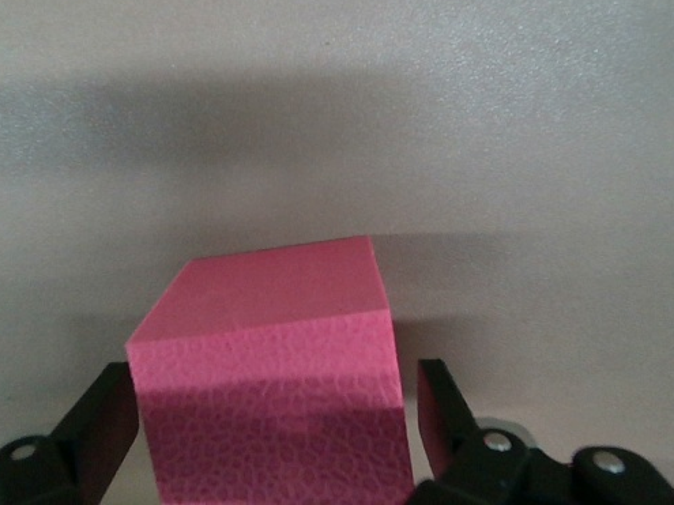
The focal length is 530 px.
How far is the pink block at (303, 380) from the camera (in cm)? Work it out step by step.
Actual size ≈ 5.9 cm
Edge pixels: (139, 404), (396, 368)
Size in pixels = √((396 − 139)² + (404 − 368)²) = 260 px
Depth = focal length × actual size ÷ size in pixels = 530 × 5.9 ÷ 260 = 12.0 cm
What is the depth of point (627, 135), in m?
0.159
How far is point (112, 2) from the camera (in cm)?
16.2
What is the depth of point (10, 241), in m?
0.177
